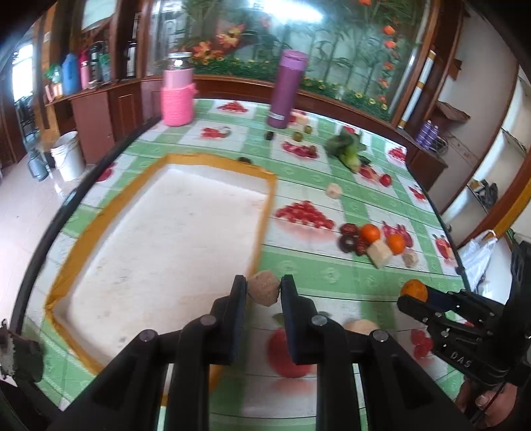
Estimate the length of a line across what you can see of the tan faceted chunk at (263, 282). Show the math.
Physical span ≈ 2.2 cm
Endpoints: (260, 305), (265, 270)
Span in the image = √((265 − 260)² + (305 − 270)²) = 35 px
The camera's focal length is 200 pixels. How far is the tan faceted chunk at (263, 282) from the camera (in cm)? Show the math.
Distance = focal length × physical span ÷ span in the image = 200 × 2.2 ÷ 35 = 12.6 cm
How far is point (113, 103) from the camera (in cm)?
89.6
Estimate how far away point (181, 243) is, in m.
0.230
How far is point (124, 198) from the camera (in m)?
0.223
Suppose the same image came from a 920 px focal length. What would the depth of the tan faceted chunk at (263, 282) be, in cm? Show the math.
Distance = focal length × physical span ÷ span in the image = 920 × 2.2 ÷ 35 = 57.8 cm
